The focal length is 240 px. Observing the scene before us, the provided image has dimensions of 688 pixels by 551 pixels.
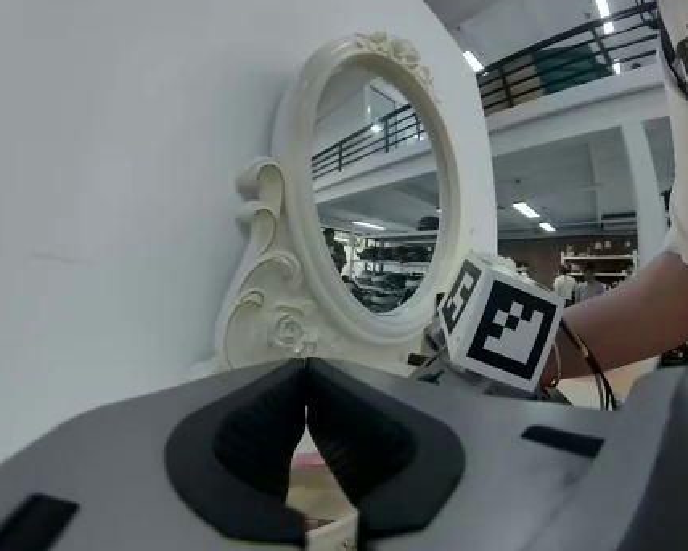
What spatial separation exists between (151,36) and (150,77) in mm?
88

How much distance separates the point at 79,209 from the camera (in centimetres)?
19.3

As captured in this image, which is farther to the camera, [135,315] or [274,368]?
[135,315]

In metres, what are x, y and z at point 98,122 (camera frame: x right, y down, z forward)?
(-0.322, -0.197, 0.184)

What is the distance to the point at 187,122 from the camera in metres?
0.261

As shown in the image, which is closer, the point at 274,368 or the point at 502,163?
the point at 274,368

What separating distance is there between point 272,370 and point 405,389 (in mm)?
53

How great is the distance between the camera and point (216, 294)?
318 millimetres

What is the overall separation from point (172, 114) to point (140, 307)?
28.0 cm

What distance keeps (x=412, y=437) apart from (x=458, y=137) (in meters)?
0.828

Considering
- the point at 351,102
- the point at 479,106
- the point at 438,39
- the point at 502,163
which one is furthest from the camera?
the point at 502,163

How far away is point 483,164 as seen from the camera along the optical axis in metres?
0.843

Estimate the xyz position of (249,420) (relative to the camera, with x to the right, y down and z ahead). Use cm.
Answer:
(-2.9, 4.9, 7.2)

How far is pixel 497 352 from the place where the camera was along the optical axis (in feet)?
0.484

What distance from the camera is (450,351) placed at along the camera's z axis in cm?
16.3

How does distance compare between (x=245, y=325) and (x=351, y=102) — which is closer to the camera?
(x=245, y=325)

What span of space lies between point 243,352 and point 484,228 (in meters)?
0.802

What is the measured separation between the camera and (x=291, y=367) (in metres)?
0.103

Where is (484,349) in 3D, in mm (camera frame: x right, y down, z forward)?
(91, 49, 149)

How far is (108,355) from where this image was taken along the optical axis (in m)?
0.233

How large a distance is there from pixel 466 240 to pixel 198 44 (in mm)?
761

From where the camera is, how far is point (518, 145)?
231.2 centimetres

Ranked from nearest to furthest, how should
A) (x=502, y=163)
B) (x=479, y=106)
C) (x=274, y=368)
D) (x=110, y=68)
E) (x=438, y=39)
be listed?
(x=274, y=368) < (x=110, y=68) < (x=438, y=39) < (x=479, y=106) < (x=502, y=163)
